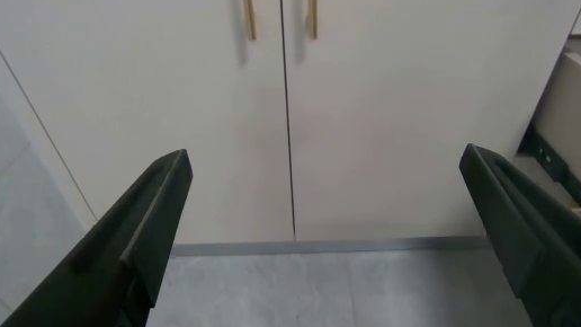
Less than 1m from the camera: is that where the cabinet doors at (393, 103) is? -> yes
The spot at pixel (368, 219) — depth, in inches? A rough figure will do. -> Roughly 29in from the viewpoint.
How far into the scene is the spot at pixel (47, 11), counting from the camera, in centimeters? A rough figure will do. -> Depth: 49cm.
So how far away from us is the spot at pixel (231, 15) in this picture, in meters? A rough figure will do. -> Somewhere near 0.49m.
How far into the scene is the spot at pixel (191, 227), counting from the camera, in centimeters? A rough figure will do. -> About 74cm from the camera.
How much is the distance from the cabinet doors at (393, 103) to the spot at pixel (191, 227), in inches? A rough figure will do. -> approx 18in
